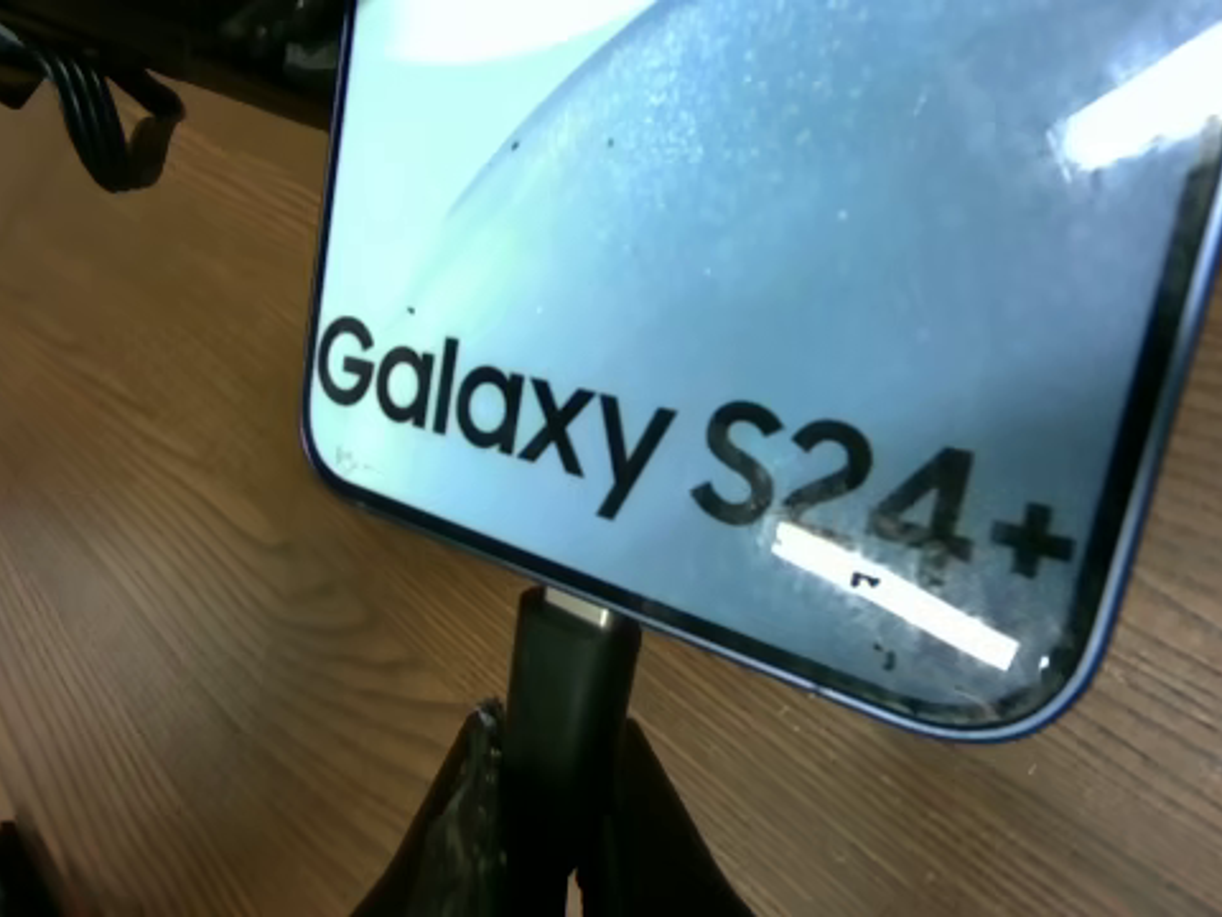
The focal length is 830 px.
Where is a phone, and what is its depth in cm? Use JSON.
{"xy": [767, 258], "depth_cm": 6.1}
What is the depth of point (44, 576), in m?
0.487
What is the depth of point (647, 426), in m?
0.067
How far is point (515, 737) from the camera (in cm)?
7.7
